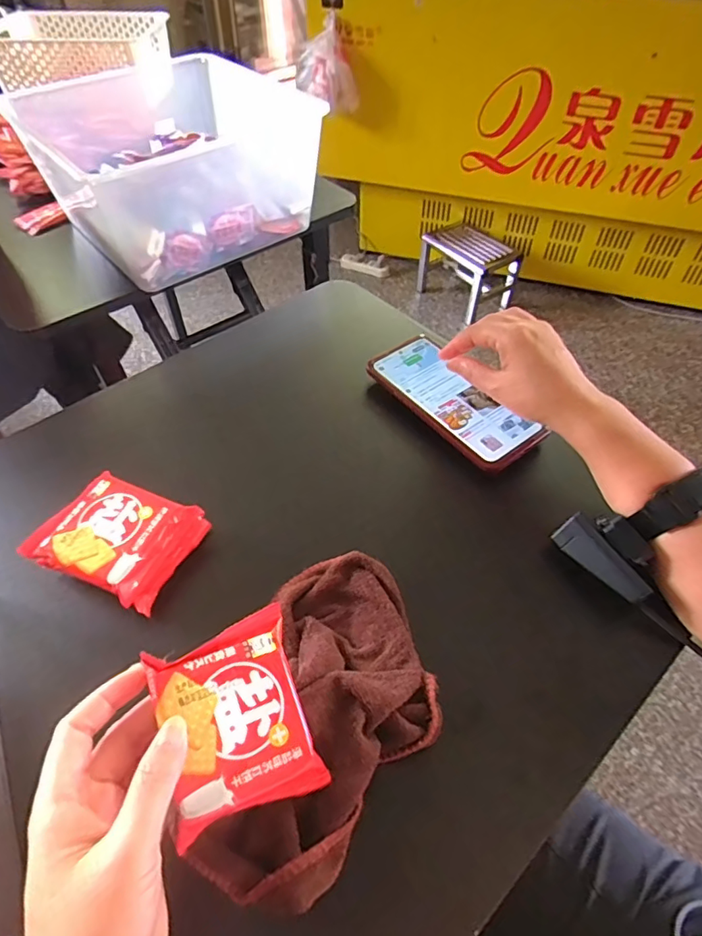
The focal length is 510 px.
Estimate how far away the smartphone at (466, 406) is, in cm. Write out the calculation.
Edges: (389, 352), (523, 456)
Actual span across the view ~ 15.7 cm
Apparent span = sqrt((523 - 389)**2 + (456 - 352)**2) = 170 px
Depth = focal length * actual span / apparent span = 510 * 15.7 / 170 = 47.1 cm
